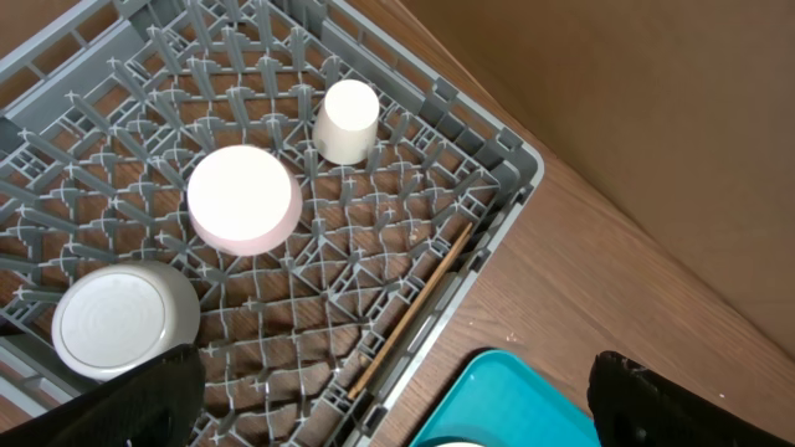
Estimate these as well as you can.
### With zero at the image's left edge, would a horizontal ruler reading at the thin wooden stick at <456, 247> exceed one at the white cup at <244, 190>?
Yes

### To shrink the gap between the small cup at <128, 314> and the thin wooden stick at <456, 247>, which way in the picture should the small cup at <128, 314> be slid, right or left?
Right

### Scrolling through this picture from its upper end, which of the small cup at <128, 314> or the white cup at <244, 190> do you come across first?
The white cup

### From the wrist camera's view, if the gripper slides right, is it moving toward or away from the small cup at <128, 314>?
Away from

